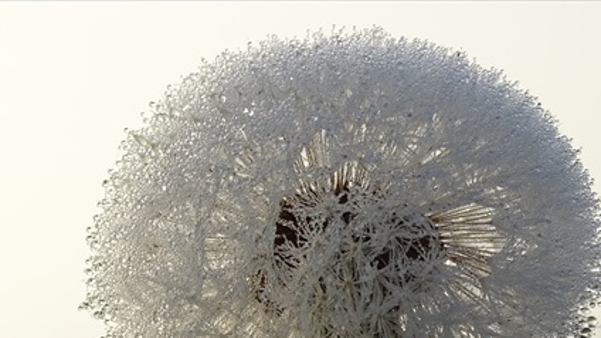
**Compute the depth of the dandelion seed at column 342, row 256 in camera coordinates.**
Maybe 15.7 centimetres.

